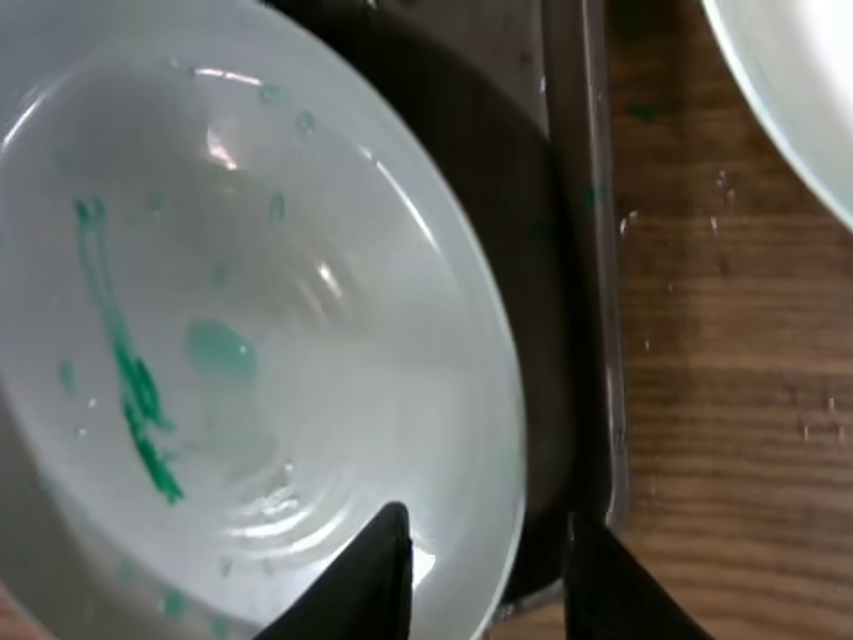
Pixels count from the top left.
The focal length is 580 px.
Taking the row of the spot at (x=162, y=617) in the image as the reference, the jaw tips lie above it.
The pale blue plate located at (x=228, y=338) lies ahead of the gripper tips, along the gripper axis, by 2 inches.
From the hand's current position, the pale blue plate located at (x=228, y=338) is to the left.
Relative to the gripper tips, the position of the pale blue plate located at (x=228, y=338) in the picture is higher.
